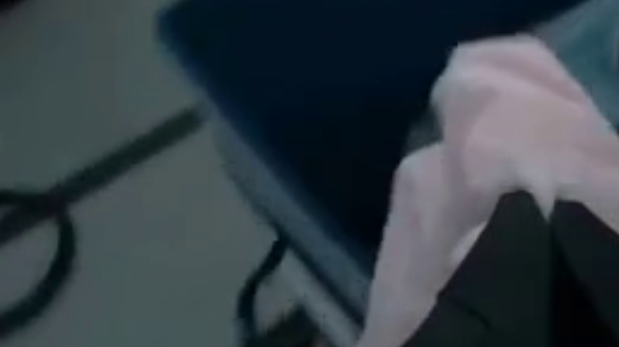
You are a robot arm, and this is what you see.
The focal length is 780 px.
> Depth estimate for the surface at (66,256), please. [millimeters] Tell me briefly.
1700 mm.
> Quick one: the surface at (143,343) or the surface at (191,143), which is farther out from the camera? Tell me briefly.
Farther: the surface at (191,143)
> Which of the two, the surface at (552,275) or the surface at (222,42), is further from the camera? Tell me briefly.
The surface at (222,42) is the farther one.
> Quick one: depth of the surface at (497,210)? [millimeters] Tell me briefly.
It's about 98 mm away.
